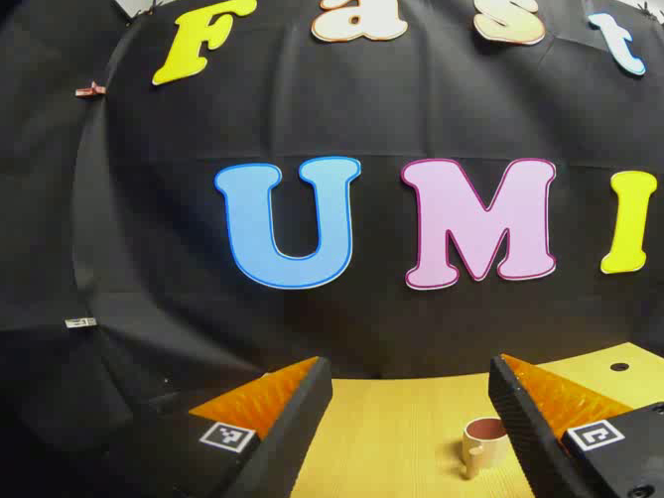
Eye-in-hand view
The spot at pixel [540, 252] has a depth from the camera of 58.6cm.
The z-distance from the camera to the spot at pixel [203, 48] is 65.1cm.
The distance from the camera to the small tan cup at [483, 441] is 35.2cm.
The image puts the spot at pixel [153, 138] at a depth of 71.5cm.
